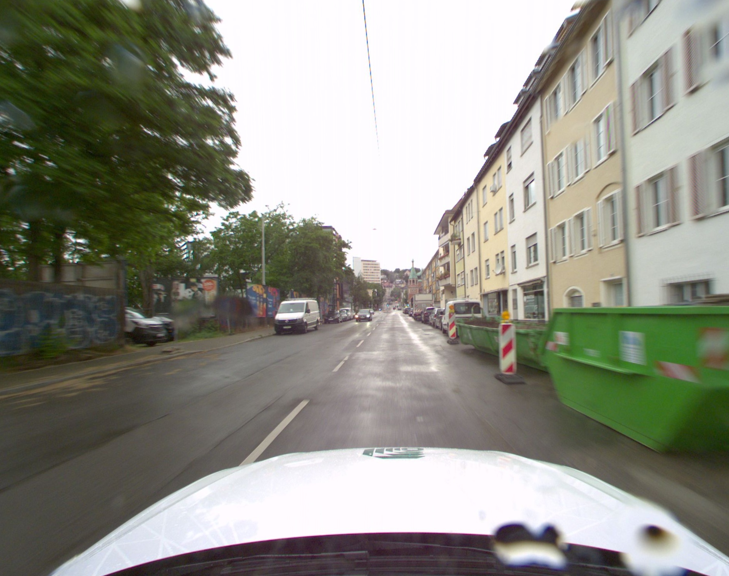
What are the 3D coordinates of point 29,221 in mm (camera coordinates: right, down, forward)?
(-9255, -1785, 11109)

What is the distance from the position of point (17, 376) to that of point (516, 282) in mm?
22673

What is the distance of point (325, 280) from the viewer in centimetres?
4490

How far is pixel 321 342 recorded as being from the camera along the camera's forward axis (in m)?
16.8

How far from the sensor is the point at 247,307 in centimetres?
2738

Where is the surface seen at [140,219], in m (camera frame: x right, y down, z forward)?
(-9.56, -2.85, 16.84)

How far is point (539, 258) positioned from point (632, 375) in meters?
17.2

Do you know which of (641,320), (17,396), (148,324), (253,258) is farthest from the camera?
(253,258)

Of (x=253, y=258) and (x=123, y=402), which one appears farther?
(x=253, y=258)

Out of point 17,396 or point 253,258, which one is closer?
point 17,396

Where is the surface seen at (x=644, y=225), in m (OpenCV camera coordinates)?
(8.77, -1.93, 11.15)

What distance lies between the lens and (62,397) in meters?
6.74

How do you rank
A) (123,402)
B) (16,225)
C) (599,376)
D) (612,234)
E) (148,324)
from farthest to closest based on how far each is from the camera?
(148,324) → (612,234) → (16,225) → (123,402) → (599,376)

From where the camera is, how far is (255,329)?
27.8 meters

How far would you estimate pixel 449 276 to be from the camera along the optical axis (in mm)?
49712

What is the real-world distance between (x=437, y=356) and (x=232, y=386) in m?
5.79

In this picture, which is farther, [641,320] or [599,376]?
[599,376]

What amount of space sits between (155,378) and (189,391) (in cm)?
197

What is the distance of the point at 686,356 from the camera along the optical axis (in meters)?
3.10

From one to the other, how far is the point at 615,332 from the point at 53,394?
9.14 metres

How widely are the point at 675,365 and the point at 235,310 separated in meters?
25.2

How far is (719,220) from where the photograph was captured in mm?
8506

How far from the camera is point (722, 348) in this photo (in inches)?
119
